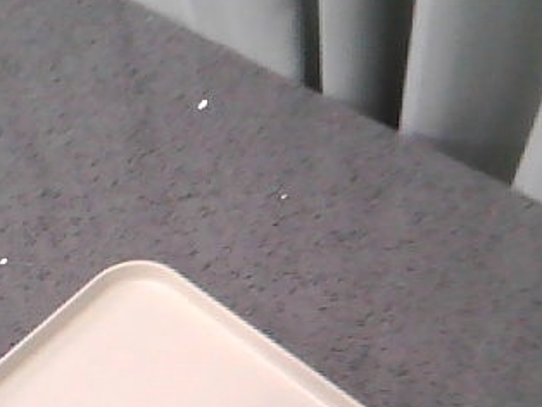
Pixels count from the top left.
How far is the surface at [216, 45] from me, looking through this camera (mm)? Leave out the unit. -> 652
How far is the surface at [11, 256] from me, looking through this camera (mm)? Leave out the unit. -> 526
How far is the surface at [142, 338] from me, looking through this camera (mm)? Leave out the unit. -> 479
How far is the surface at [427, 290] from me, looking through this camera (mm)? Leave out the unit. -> 501
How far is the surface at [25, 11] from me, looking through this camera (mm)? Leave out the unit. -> 691
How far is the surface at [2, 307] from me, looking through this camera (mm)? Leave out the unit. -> 499
